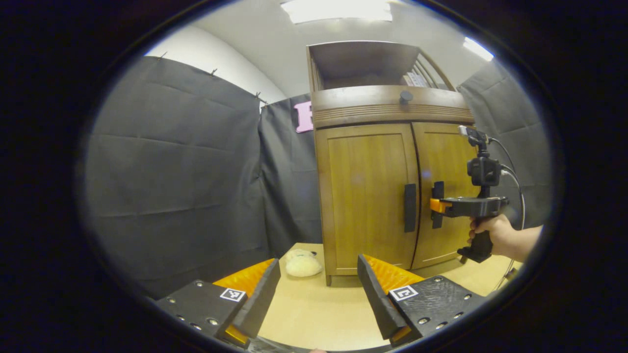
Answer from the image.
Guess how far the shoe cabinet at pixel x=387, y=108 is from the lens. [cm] 38.6
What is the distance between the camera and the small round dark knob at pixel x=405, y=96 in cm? 34.4
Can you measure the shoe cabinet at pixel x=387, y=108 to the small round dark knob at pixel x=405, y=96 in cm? 7.4
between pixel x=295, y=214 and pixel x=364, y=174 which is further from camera pixel x=295, y=214
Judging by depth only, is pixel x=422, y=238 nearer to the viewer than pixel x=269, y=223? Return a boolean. True
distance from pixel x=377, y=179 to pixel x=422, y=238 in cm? 24.7
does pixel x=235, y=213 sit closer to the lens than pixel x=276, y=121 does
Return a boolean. True
